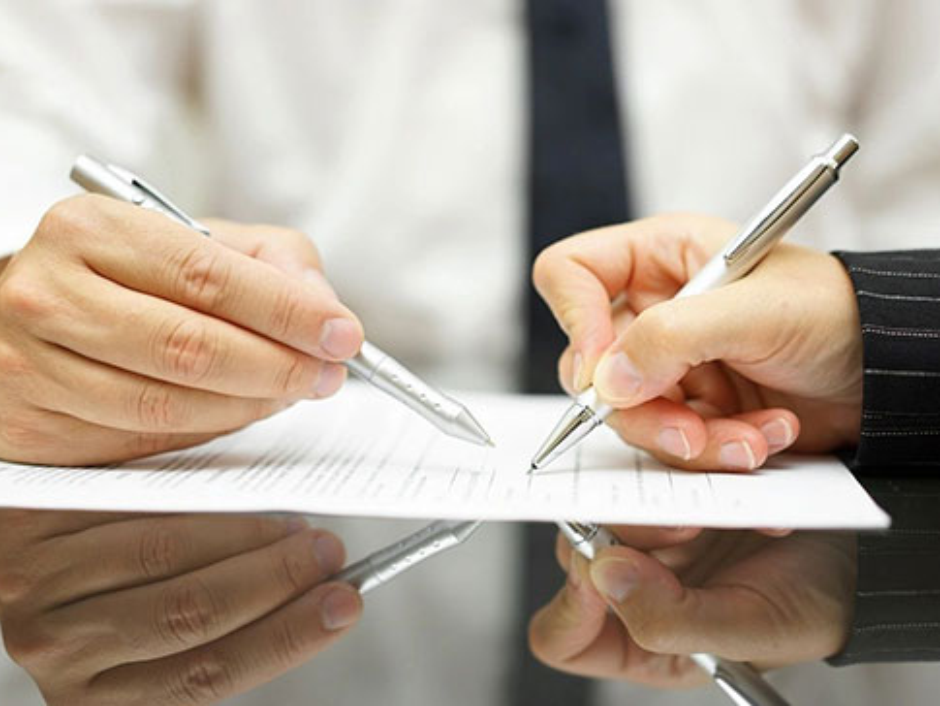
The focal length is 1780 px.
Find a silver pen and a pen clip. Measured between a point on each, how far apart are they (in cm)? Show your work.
Silver pen: at (357, 365), depth ≈ 48.2 cm
Pen clip: at (157, 198), depth ≈ 50.5 cm
Gap across the image ≈ 7.5 cm
Depth gap = 50.5 − 48.2 = 2.3 cm
Distance = √(gap across the image² + depth gap²) = √(7.5² + 2.3²) = 7.8 cm
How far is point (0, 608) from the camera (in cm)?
38.1
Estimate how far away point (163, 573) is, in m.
0.39
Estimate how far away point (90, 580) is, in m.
0.39
